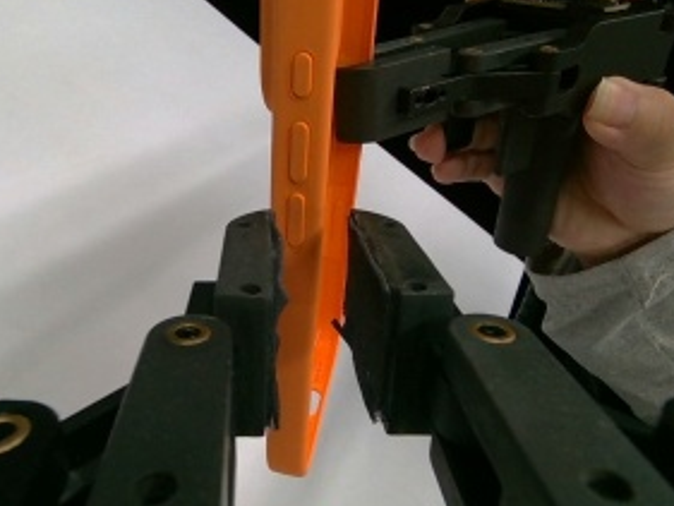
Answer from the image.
Q: What is the distance between the camera and pixel column 447, row 125?
A: Close to 21.5 centimeters.
Q: I need to know: is pixel column 229, row 37 nearer the camera than pixel column 65, row 75 is? Yes or no?
A: No.
Q: What distance is the orange phone case located at column 315, row 209 from the camera at?
A: Estimated at 10.9 centimeters.
Q: From where this photo was taken, how far away is pixel column 536, row 209?
A: Pixel column 536, row 209 sits about 24.9 centimeters away.
